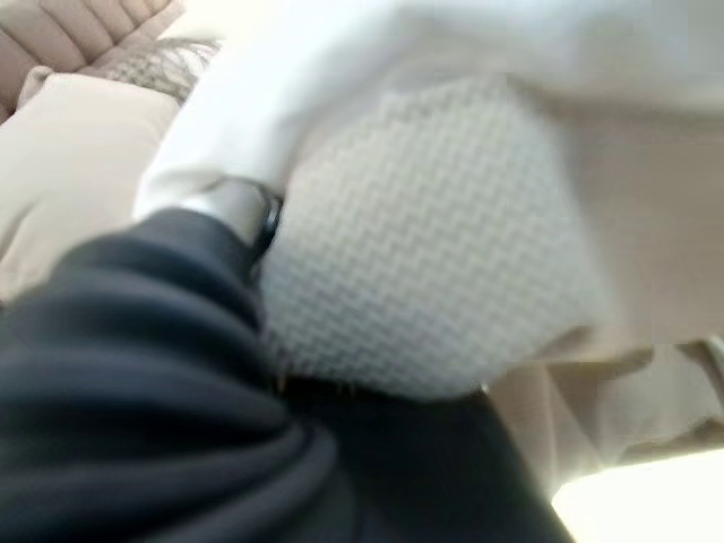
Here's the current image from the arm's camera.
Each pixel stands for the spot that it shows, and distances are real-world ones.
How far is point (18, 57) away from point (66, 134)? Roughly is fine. 45 centimetres
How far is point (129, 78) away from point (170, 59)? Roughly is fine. 12 centimetres
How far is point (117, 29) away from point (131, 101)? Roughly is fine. 75 centimetres
